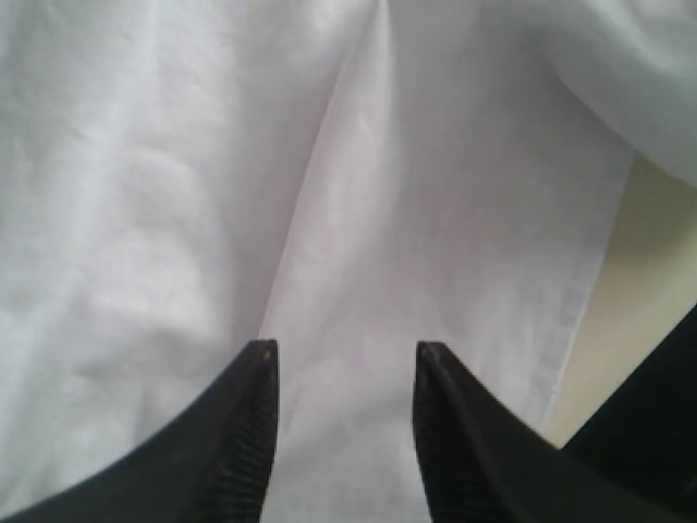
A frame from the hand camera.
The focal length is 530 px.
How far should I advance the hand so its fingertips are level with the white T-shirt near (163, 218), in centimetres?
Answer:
8.6 centimetres in the pointing direction.
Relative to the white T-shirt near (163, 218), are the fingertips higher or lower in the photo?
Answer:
In the photo, the fingertips appear lower than the white T-shirt near (163, 218).
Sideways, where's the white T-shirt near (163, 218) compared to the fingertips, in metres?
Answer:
0.069 metres left, approximately.
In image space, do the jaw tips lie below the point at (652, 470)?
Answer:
No.
